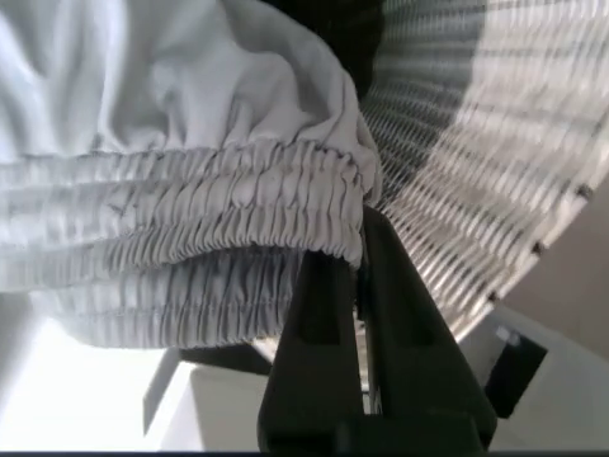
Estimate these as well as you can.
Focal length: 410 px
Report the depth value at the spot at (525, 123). 28.6 cm
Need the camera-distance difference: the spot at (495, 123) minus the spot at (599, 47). 6.7 cm
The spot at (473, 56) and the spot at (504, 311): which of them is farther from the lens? the spot at (504, 311)
